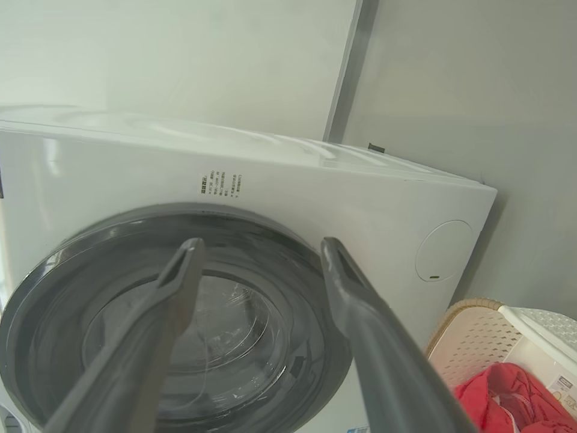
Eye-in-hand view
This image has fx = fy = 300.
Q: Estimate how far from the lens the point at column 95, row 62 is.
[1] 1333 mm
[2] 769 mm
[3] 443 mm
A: [2]
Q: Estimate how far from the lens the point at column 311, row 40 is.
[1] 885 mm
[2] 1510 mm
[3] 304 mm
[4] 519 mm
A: [1]
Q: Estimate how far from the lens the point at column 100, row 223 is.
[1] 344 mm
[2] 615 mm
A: [1]
